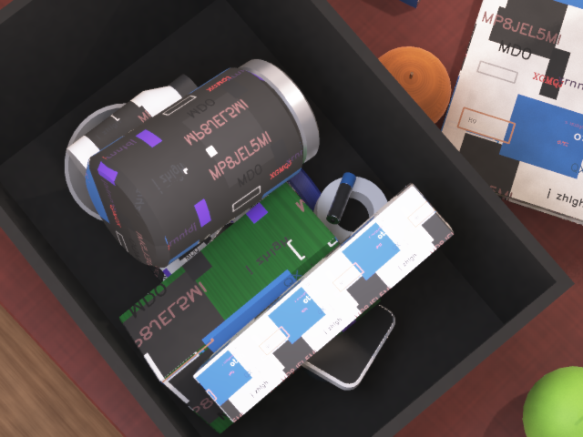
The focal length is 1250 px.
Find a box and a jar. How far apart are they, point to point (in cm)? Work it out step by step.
Box: at (322, 301), depth ≈ 78.6 cm
Jar: at (202, 161), depth ≈ 78.3 cm
Difference across the image ≈ 11.6 cm
Depth difference = 78.6 - 78.3 = 0.3 cm
Straight-line distance = sqrt(difference across the image^2 + depth difference^2) = sqrt(11.6^2 + 0.3^2) = 11.6 cm
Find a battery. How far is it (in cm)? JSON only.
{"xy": [341, 198], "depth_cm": 92.9}
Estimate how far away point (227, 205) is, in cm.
79.9
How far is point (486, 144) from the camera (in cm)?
102.0
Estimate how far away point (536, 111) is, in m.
1.02
